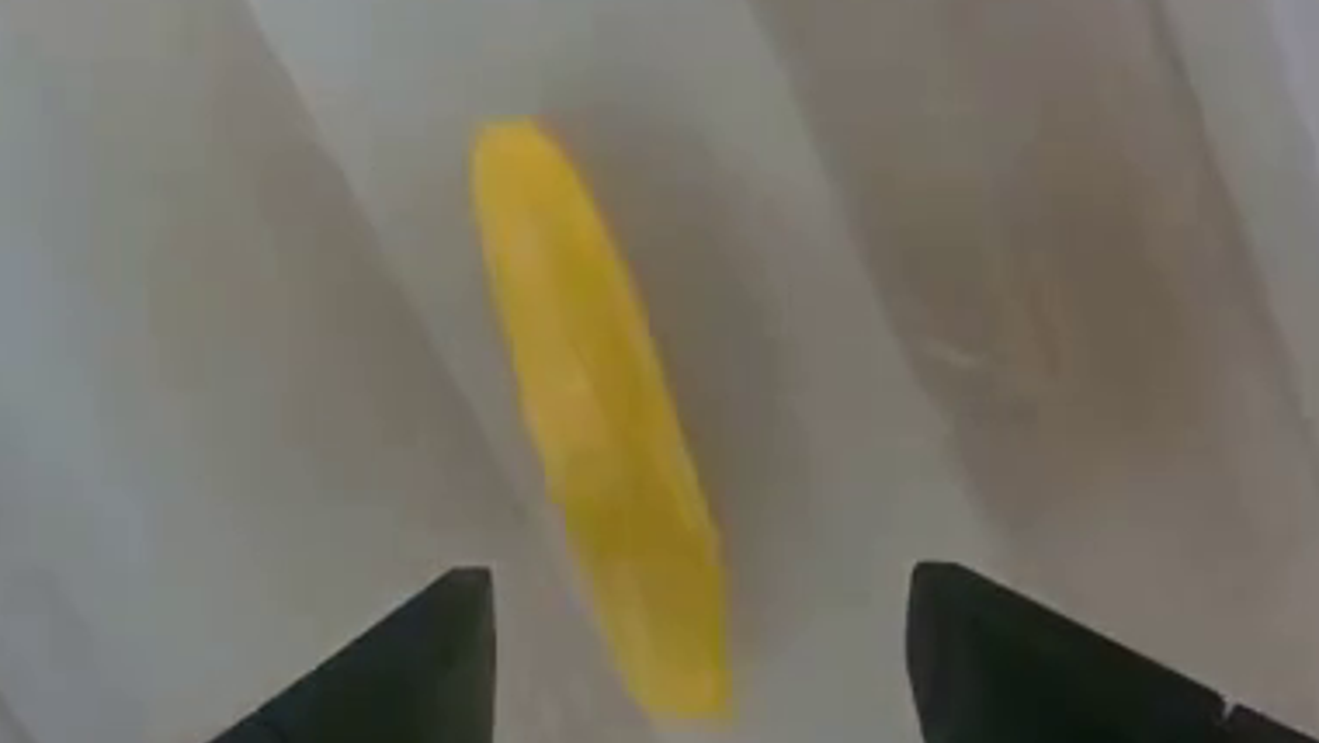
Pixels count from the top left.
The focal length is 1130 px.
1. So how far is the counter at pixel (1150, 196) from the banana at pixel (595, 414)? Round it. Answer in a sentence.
The estimated distance from the banana at pixel (595, 414) to the counter at pixel (1150, 196) is 6 centimetres.
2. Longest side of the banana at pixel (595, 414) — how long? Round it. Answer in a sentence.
The estimate for the length of the banana at pixel (595, 414) is 7 centimetres.
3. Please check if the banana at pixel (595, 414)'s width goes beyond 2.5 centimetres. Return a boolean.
False
